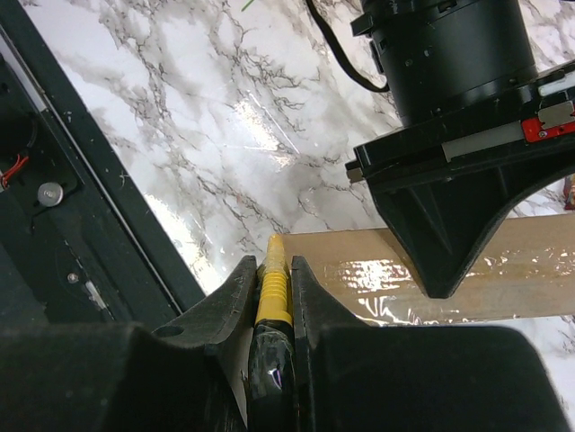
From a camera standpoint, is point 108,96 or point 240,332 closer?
point 240,332

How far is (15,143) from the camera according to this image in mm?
408

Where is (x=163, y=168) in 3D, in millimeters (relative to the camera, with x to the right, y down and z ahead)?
(-150, -58, 416)

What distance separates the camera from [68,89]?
43.3 cm

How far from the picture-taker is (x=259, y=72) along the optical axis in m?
0.427

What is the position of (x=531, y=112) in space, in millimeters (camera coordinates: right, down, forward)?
(80, -35, 116)

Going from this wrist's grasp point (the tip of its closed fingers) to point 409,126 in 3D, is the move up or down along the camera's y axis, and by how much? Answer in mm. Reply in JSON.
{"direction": "up", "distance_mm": 59}

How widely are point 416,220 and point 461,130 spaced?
6.5 centimetres

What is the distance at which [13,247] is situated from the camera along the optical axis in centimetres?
40.5

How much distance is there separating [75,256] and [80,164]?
0.362ft

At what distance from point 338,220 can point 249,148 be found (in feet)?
0.441

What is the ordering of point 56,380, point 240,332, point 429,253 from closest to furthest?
point 56,380
point 240,332
point 429,253

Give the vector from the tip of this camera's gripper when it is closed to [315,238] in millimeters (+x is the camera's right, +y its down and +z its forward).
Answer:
(21, -8, 54)

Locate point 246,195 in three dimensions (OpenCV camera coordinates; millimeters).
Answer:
(-50, -26, 410)

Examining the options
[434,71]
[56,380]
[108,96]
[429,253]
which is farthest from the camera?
[108,96]

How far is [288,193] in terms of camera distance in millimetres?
409

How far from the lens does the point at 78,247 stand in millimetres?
405

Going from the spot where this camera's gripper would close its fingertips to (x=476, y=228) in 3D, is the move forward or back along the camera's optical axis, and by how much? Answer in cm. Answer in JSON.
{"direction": "forward", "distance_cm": 1.9}

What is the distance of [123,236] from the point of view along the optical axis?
1.339ft

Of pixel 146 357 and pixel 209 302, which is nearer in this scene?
pixel 146 357

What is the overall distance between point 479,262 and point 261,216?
0.805ft

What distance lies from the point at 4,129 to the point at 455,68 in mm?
466

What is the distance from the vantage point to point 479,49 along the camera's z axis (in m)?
0.132

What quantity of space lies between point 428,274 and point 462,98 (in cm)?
10.2

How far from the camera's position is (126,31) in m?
0.438

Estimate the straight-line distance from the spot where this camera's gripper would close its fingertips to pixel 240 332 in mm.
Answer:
66

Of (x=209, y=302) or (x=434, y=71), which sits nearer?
(x=209, y=302)
